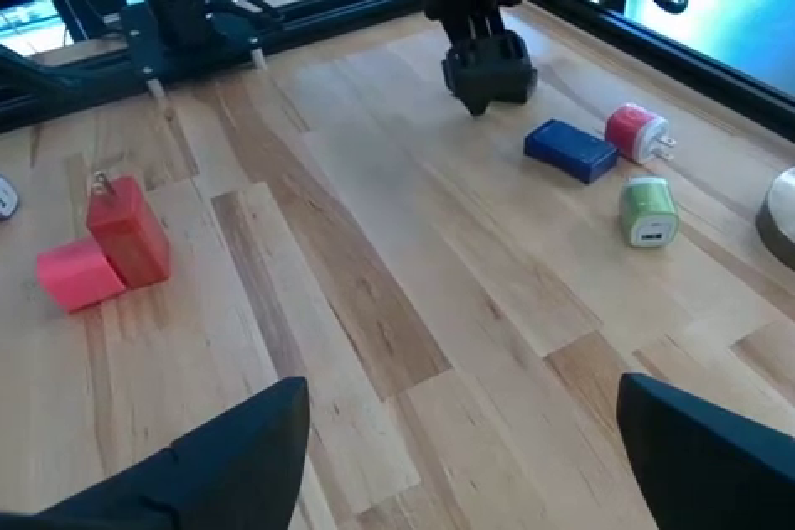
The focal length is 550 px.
In the left-right direction, the blue block at (559, 145) is displaced from the claw by 88 mm to the right.
In the gripper frame, the blue block at (559, 145)'s up/down displacement from the approach line is 22 mm up.
The distance from the fingertips to the red block at (123, 225) is 298 mm.
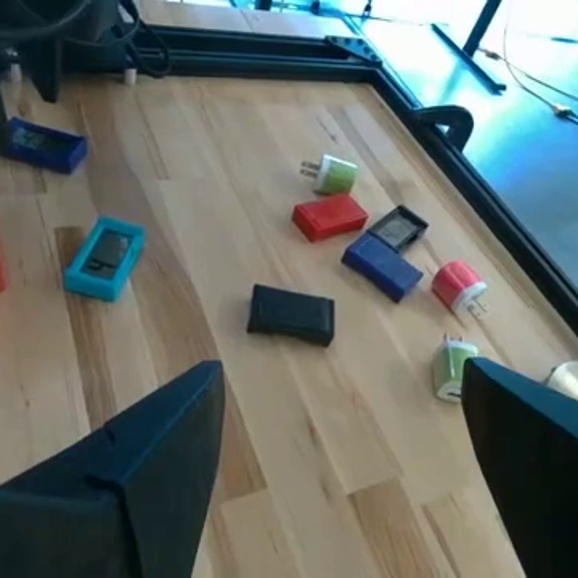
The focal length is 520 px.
In the left-right direction, the small blue block at (374, 259) is displaced from the claw by 47 mm to the right.
